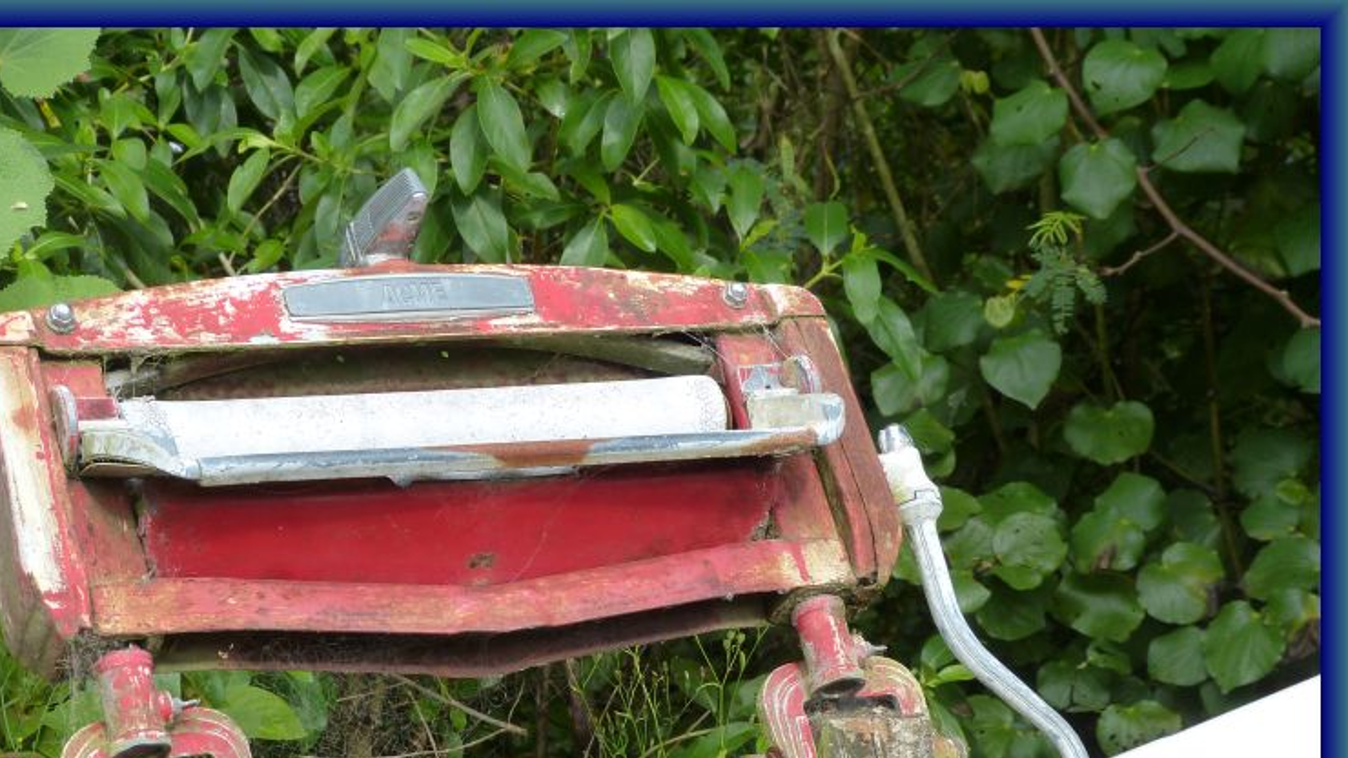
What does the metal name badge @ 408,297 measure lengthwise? 0.4 ft.
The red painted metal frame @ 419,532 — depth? 4.3 ft.
